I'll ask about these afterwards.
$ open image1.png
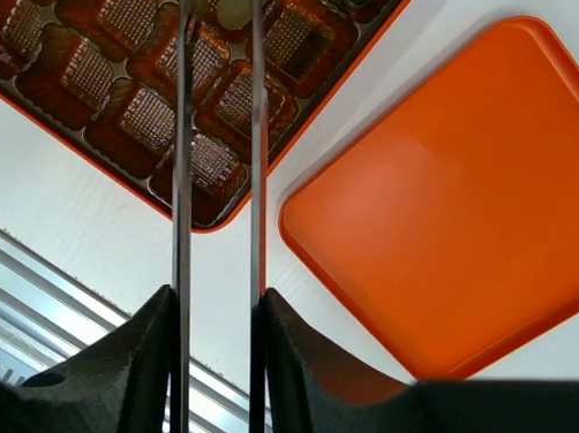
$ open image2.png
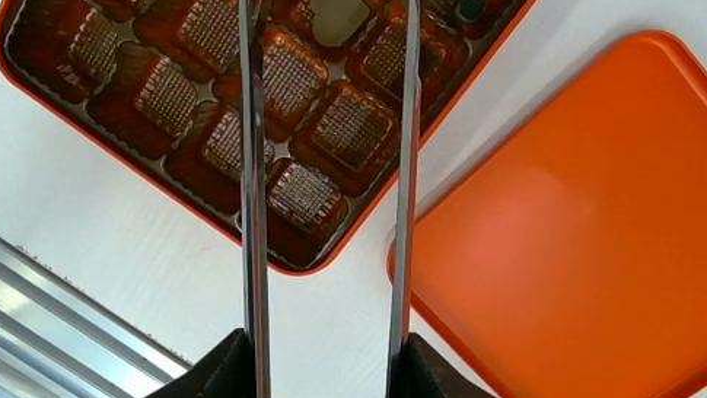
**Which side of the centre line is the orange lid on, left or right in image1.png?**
Right

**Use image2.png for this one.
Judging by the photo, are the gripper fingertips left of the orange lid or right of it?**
Left

